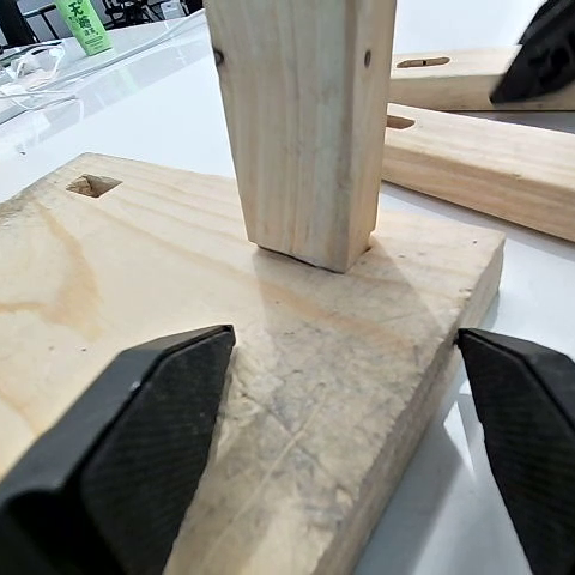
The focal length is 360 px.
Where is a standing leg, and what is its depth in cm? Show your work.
Pixel: (303, 120)
Opposite edges: (229, 136), (383, 136)
Span in the image = 383 - 229 = 154 px
True span ≈ 4.5 cm
Depth = focal length * true span / span in the image = 360 * 4.5 / 154 = 10.5 cm
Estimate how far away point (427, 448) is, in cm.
10.5
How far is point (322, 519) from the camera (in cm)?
7.1
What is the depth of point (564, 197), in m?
0.132
